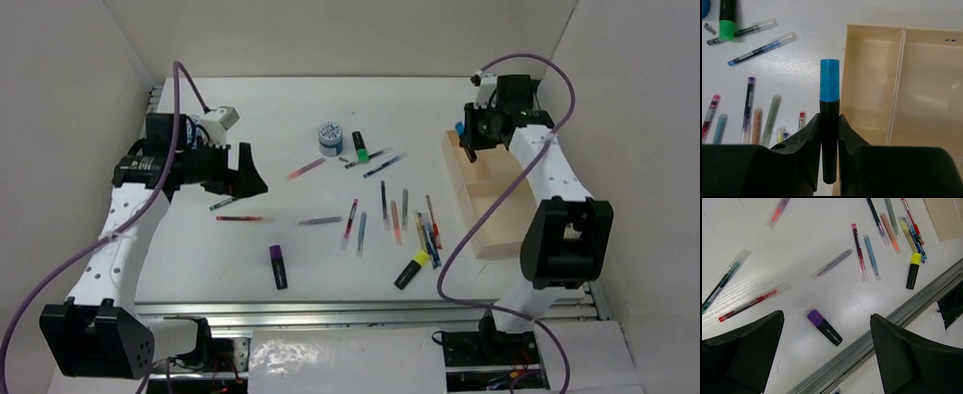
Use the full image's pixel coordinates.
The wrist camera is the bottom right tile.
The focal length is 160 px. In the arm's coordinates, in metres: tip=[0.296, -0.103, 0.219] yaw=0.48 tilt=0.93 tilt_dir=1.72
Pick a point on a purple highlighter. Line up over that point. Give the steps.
Purple highlighter: pixel (824, 328)
Where the gripper would land: (791, 303)
Offset right in the image: about 0.069 m
Offset up in the image: about -0.055 m
Image right, in the arm's axes = (cos(yaw), sin(yaw)) = (cos(0.48), sin(0.48)) = (0.887, 0.462)
Image up, in the arm's axes = (-sin(yaw), cos(yaw)) = (-0.462, 0.887)
Move = offset right * image right + offset up * image up = 0.069 * (0.887, 0.462) + (-0.055) * (-0.462, 0.887) = (0.087, -0.017) m
Target = tip + move = (0.296, -0.103) + (0.087, -0.017) = (0.383, -0.120) m
Length of the move = sqrt(0.087^2 + (-0.017)^2) = 0.089 m
Already lined up (within 0.02 m)? 0.089 >= 0.02, so no
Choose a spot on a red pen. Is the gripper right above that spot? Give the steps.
Red pen: pixel (751, 302)
Where the gripper would land: (791, 303)
Offset right in the image: about -0.078 m
Offset up in the image: about 0.004 m
Image right, in the arm's axes = (cos(yaw), sin(yaw)) = (cos(0.48), sin(0.48)) = (0.887, 0.462)
Image up, in the arm's axes = (-sin(yaw), cos(yaw)) = (-0.462, 0.887)
Move = offset right * image right + offset up * image up = -0.078 * (0.887, 0.462) + 0.004 * (-0.462, 0.887) = (-0.071, -0.032) m
Target = tip + move = (0.296, -0.103) + (-0.071, -0.032) = (0.225, -0.135) m
Length of the move = sqrt((-0.071)^2 + (-0.032)^2) = 0.078 m
Lined up (within 0.02 m)? 0.078 >= 0.02, so no
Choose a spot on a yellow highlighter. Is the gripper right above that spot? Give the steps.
Yellow highlighter: pixel (913, 271)
Where the gripper would land: (791, 303)
Offset right in the image: about 0.340 m
Offset up in the image: about 0.087 m
Image right, in the arm's axes = (cos(yaw), sin(yaw)) = (cos(0.48), sin(0.48)) = (0.887, 0.462)
Image up, in the arm's axes = (-sin(yaw), cos(yaw)) = (-0.462, 0.887)
Move = offset right * image right + offset up * image up = 0.340 * (0.887, 0.462) + 0.087 * (-0.462, 0.887) = (0.261, 0.234) m
Target = tip + move = (0.296, -0.103) + (0.261, 0.234) = (0.557, 0.131) m
Length of the move = sqrt(0.261^2 + 0.234^2) = 0.351 m
Lined up (within 0.02 m)? 0.351 >= 0.02, so no
